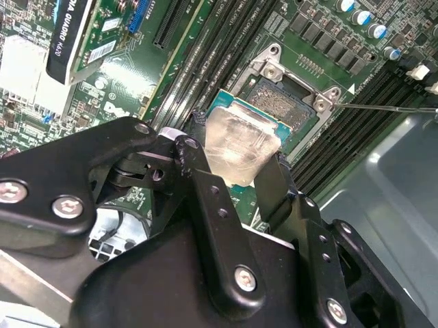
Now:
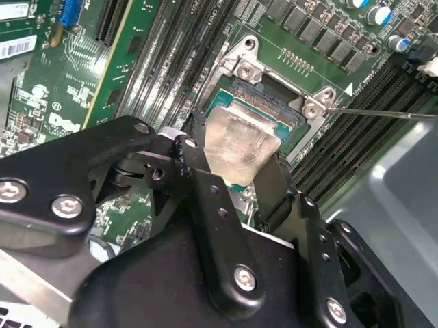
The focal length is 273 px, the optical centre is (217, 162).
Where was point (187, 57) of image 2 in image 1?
[224, 59]
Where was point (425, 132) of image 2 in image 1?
[412, 126]
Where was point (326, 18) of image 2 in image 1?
[335, 32]
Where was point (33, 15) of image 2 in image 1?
[119, 25]
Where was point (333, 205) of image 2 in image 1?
[335, 187]
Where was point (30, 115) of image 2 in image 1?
[89, 103]
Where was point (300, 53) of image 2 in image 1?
[313, 59]
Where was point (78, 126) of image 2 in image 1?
[128, 113]
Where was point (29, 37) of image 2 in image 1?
[112, 41]
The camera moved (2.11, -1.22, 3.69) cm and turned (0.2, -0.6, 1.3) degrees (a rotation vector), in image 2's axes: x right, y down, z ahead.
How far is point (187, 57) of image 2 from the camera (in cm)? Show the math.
In image 1: (224, 59)
Lens distortion: small
Without the rotation = (224, 59) rotated by (-0.2, 0.6, -1.3) degrees = (225, 60)
Parallax in x = 225 - 187 = 38 px
Pixels from centre = 225 - 217 = 8 px
Depth = (focal length * move right - pixels from centre * move ahead) / parallax = (273 * 2.11 - 8 * 3.69) / 38 = (576.03 - 29.52) / 38 = 546.51 / 38 = 14.4 cm
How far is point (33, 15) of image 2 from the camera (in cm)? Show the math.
In image 1: (119, 25)
Lens distortion: small
Without the rotation = (119, 25) rotated by (-0.2, 0.6, -1.3) degrees = (119, 29)
Parallax in x = 119 - 33 = 86 px
Pixels from centre = 119 - 217 = -98 px
Depth = (focal length * move right - pixels from centre * move ahead) / parallax = (273 * 2.11 - (-98) * 3.69) / 86 = (576.03 - (-361.62)) / 86 = 937.65 / 86 = 10.9 cm
